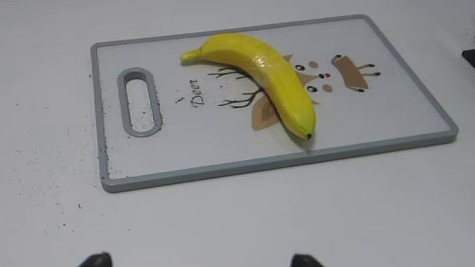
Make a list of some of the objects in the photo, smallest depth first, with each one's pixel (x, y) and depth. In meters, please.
1. yellow banana: [268, 67]; 0.464 m
2. white cutting board: [369, 101]; 0.472 m

